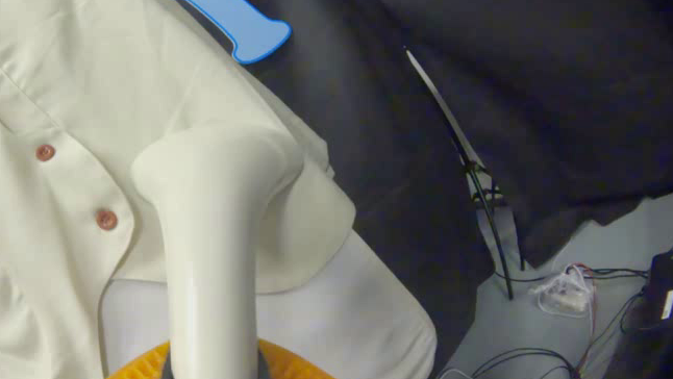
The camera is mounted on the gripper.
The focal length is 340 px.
| distance between the garment steamer at (209,270) and the reddish-brown buttons at (106,220) | 116 millimeters |
| deeper of the garment steamer at (209,270) and the cream button-front shirt at (1,155) | The cream button-front shirt |
| measured depth of the reddish-brown buttons at (106,220) | 177 millimeters |
| the spot at pixel (440,159) distance from lens | 816 millimeters |
| Euclidean distance the cream button-front shirt at (1,155) to the spot at pixel (4,16) | 171 millimeters |
